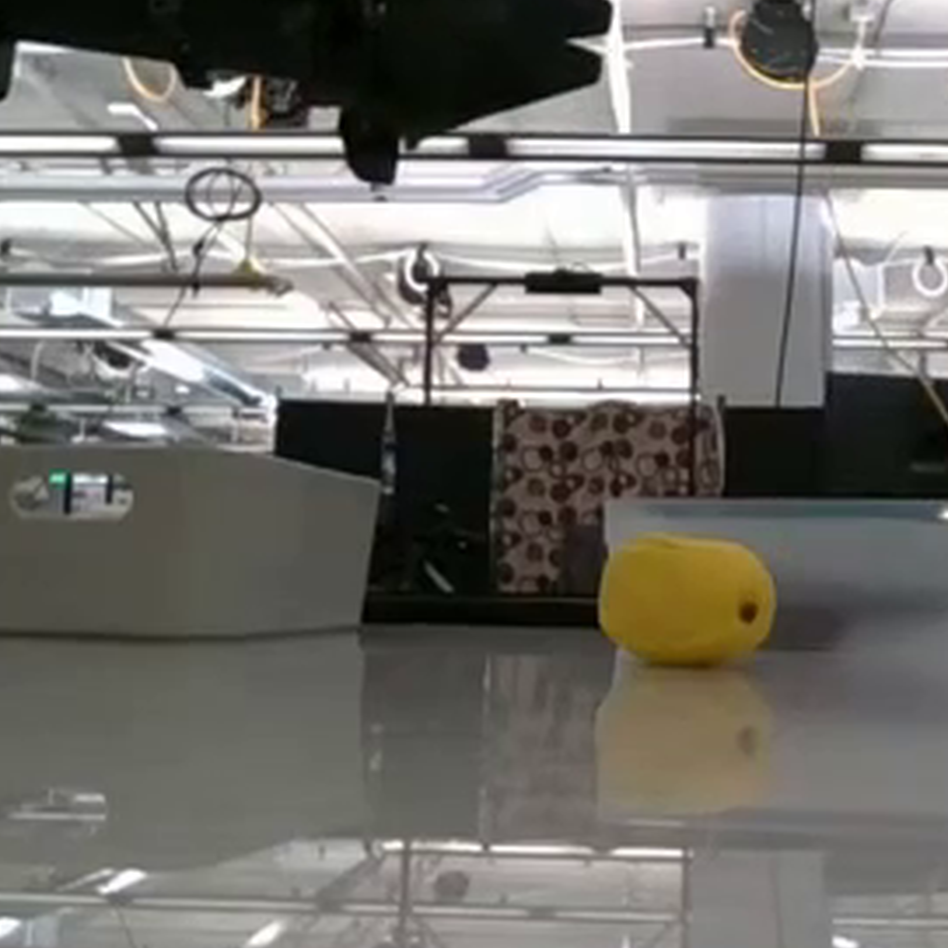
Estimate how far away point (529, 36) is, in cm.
38.0
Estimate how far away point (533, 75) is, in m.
0.419
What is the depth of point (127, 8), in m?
0.369
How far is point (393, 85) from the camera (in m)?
0.422
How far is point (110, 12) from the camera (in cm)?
37.0
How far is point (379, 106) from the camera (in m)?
0.426
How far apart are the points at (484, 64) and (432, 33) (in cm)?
5.9
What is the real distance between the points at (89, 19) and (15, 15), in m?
0.024
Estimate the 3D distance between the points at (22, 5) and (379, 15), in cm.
11.3
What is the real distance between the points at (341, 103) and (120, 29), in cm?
8.9
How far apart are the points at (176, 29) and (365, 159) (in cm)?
9.4
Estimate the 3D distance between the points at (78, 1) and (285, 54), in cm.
6.5
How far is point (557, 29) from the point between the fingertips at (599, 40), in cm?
2.8
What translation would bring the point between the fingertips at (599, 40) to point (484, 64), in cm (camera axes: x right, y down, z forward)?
-4.3, 0.4, 1.5
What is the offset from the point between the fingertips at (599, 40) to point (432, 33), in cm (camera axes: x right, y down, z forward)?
-5.2, 1.3, -4.3
